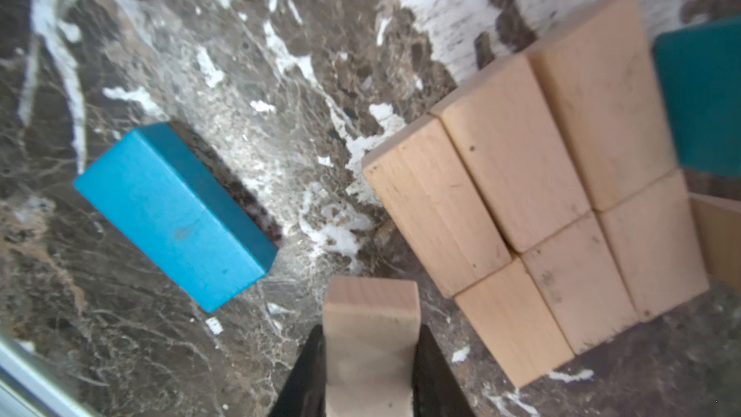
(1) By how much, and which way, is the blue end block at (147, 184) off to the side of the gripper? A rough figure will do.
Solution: 0.07m left.
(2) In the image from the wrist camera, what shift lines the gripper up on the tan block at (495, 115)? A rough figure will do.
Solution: 0.04m right / 0.07m up.
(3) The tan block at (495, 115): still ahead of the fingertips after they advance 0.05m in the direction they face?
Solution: No.
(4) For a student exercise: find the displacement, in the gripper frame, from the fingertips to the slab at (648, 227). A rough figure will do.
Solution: 0.11m right / 0.03m up / 0.02m forward.
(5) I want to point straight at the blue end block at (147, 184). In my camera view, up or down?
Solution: Up.
